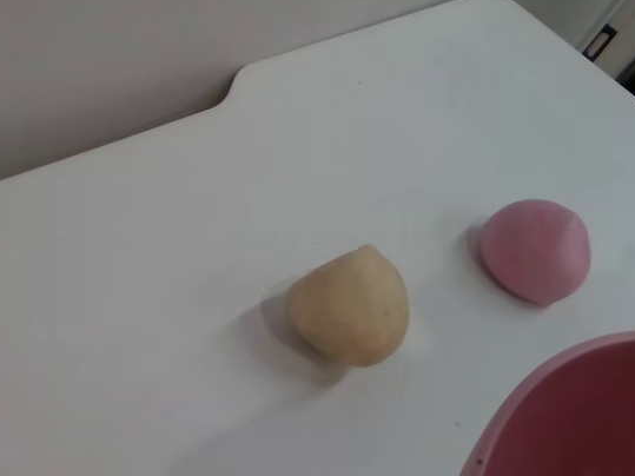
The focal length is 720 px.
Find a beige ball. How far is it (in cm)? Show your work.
Pixel: (350, 306)
Opposite edges: (303, 337), (404, 287)
Apparent span = sqrt((404 - 303)^2 + (337 - 287)^2) = 113 px
Real span: about 5.3 cm
Distance = focal length * real span / apparent span = 720 * 5.3 / 113 = 33.8 cm
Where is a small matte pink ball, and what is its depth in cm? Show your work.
Pixel: (534, 242)
Opposite edges: (500, 211), (577, 288)
Apparent span = sqrt((577 - 500)^2 + (288 - 211)^2) = 109 px
Real span: about 6.1 cm
Distance = focal length * real span / apparent span = 720 * 6.1 / 109 = 40.3 cm
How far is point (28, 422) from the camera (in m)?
0.280
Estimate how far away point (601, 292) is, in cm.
46.6
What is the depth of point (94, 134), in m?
0.418
